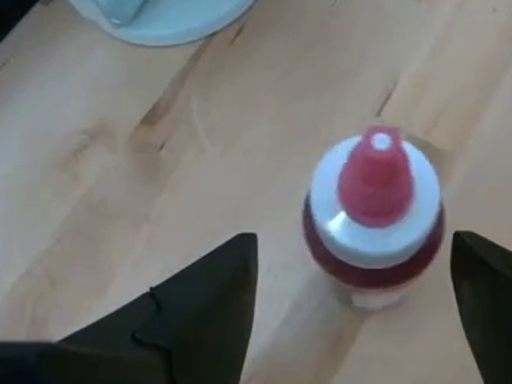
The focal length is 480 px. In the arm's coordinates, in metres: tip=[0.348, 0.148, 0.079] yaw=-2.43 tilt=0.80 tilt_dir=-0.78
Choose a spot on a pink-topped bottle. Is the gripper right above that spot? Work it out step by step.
Pink-topped bottle: pixel (375, 216)
Going straight down, the gripper lands at: (359, 256)
Gap right in the image: about 0.003 m
Gap up in the image: about 0.005 m
Image right, in the arm's axes = (cos(yaw), sin(yaw)) = (cos(-2.43), sin(-2.43)) = (-0.757, -0.653)
Image up, in the arm's axes = (-sin(yaw), cos(yaw)) = (0.653, -0.757)
Move = gap right * image right + gap up * image up = 0.003 * (-0.757, -0.653) + 0.005 * (0.653, -0.757) = (0.001, -0.006) m
New position = tip + move = (0.348, 0.148) + (0.001, -0.006) = (0.349, 0.142) m
Distance to move = sqrt(0.001^2 + (-0.006)^2) = 0.006 m
Lined up (within 0.02 m)? 0.006 < 0.02, so yes
